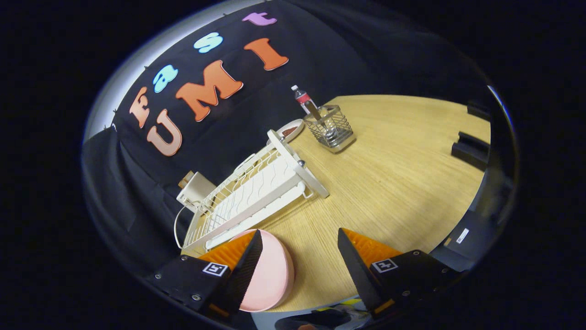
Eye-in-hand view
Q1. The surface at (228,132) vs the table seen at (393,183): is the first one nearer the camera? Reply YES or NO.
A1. NO

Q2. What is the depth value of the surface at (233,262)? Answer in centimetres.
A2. 8.0 cm

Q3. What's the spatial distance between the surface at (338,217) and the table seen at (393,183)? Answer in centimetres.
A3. 10.5 cm

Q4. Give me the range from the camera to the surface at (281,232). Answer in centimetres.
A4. 25.3 cm

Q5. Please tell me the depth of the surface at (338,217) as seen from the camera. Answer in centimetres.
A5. 21.1 cm

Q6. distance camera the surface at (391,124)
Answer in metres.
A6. 0.301 m

